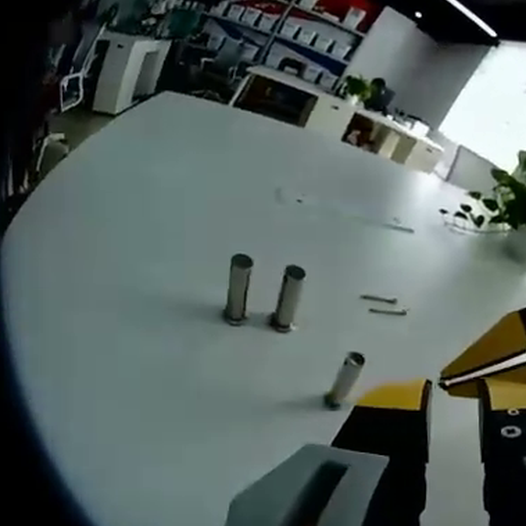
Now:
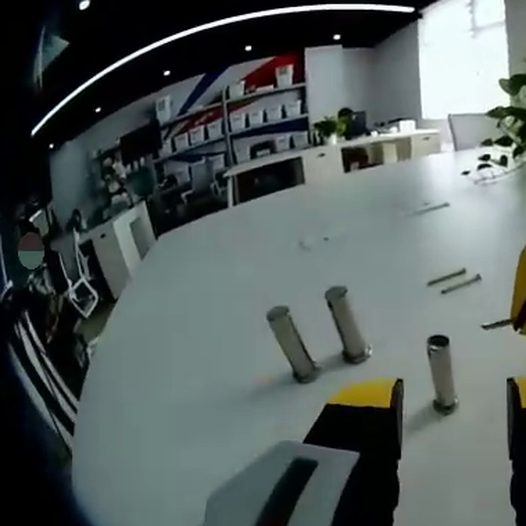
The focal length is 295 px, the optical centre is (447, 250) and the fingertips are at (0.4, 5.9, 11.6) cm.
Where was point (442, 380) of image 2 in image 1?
[343, 386]
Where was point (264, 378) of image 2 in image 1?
[197, 302]
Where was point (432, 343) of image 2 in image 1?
[352, 358]
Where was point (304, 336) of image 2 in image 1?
[249, 288]
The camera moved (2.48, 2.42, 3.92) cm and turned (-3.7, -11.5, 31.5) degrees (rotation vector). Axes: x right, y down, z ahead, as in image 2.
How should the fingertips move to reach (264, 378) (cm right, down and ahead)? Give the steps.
Same point in image 1: (197, 302)
Lens distortion: too large to triangulate
Estimated depth ≈ 19.8 cm
Right of the camera ≈ -15.6 cm
Down from the camera ≈ 10.9 cm
From the fingertips = (right, down, depth) - fingertips = (-15.6, 10.9, 19.8) - (0.4, 5.9, 11.6) = (-16.0, 5.0, 8.2) cm
Would closing now pinch that exact spot? no
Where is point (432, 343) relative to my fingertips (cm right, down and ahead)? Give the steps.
Same point in image 1: (352, 358)
Lens distortion: significant, but it mostly cancels in the depth
Without the rotation = (352, 358) rotated by (3.7, 11.5, -31.5) degrees = (474, 352)
Parallax in x = 474 - 432 = 42 px
Pixels from centre = 474 - 447 = 27 px
Depth = (focal length · move right - pixels from centre · move ahead) / parallax = (295 · 2.48 - 27 · 3.92) / 42 = (731.6 - 105.84) / 42 = 625.76 / 42 = 14.9 cm
Right of the camera ≈ -0.8 cm
Down from the camera ≈ 4.9 cm
From the fingertips = (right, down, depth) - fingertips = (-0.8, 4.9, 14.9) - (0.4, 5.9, 11.6) = (-1.2, -1.0, 3.3) cm
Would closing now pinch that exact spot? no
